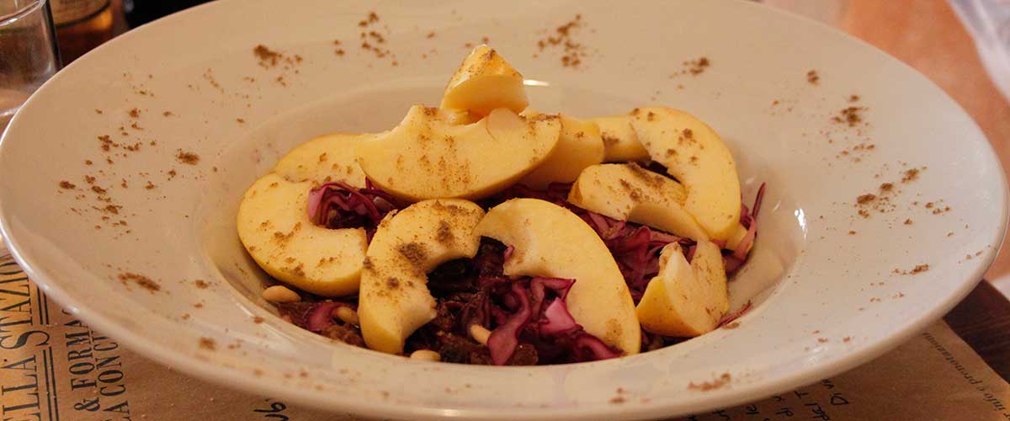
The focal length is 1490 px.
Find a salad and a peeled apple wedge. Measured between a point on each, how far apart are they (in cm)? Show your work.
Salad: at (504, 231), depth ~ 43.8 cm
Peeled apple wedge: at (456, 153), depth ~ 44.9 cm
Gap in the image plane ~ 2.7 cm
Depth gap = 44.9 - 43.8 = 1.1 cm
Distance = sqrt(gap in the image plane**2 + depth gap**2) = sqrt(2.7**2 + 1.1**2) = 2.9 cm
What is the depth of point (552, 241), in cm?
42.9
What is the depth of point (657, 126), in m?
0.494
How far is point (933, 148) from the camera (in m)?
0.471
